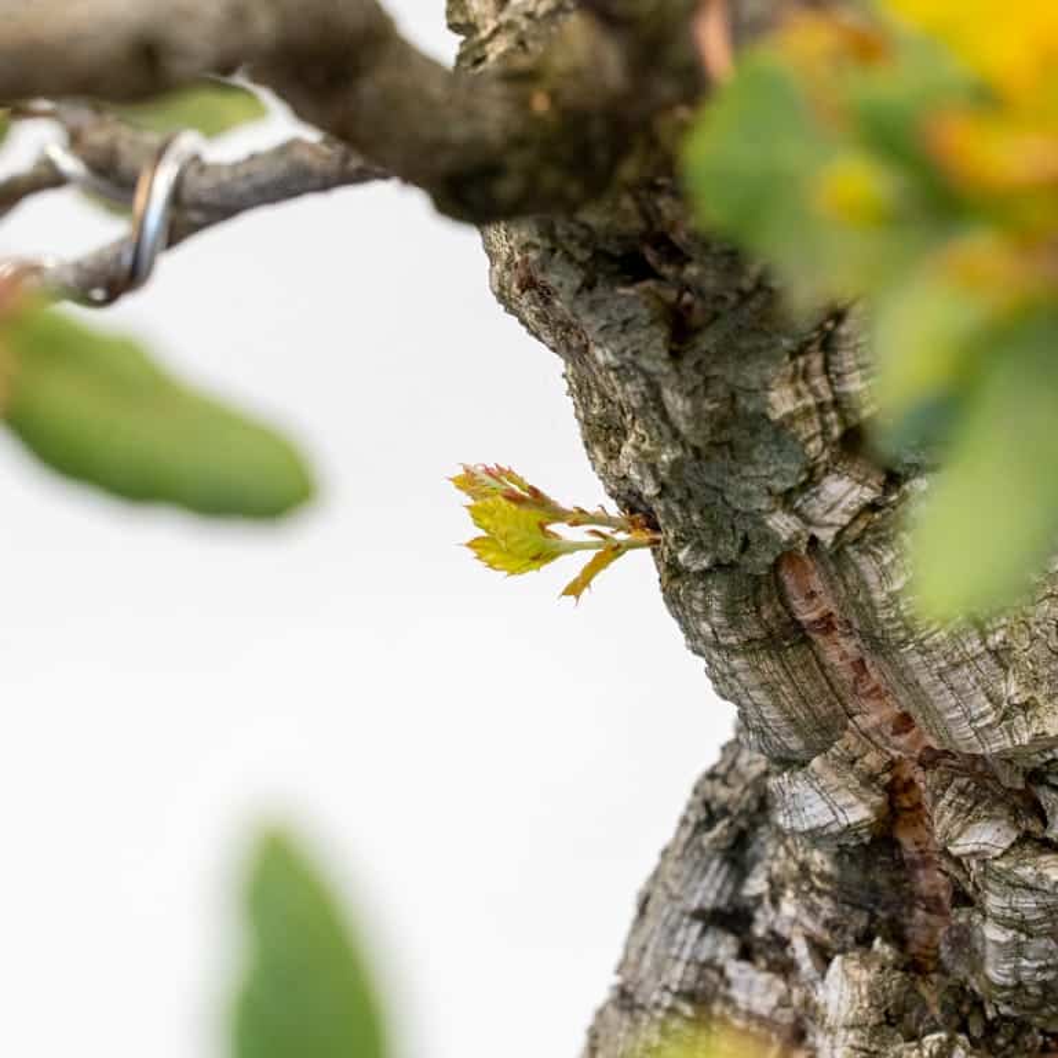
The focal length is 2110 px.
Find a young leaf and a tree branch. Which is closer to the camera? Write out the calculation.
Young leaf: at (196, 109), depth ≈ 22.9 cm
Tree branch: at (205, 197), depth ≈ 20.8 cm
Comparison: 20.8 < 22.9
Answer: tree branch
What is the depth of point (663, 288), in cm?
24.3
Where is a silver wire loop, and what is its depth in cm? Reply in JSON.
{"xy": [157, 205], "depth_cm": 20.4}
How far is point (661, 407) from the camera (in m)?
0.26
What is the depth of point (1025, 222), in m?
0.14
